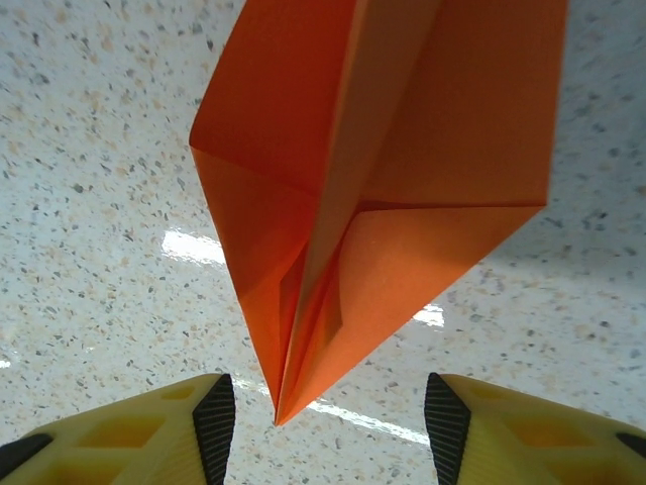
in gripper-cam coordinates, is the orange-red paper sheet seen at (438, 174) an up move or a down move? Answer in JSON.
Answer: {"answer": "up"}
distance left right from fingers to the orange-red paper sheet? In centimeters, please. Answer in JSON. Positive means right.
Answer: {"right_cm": 2.9}
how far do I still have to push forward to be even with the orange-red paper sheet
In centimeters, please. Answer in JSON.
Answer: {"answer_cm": 3.7}
